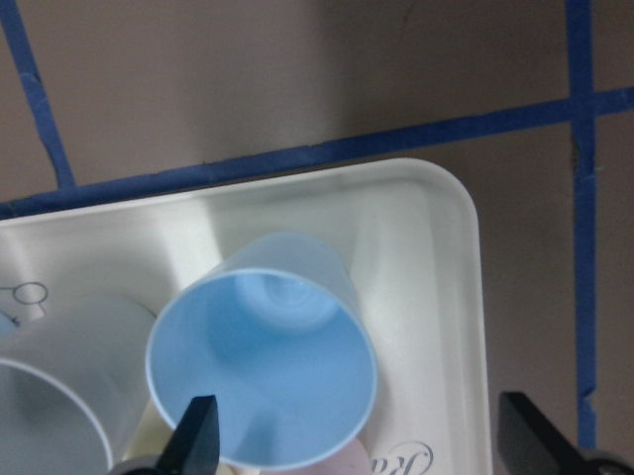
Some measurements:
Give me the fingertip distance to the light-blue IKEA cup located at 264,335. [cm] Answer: Around 7 cm, I'd say.
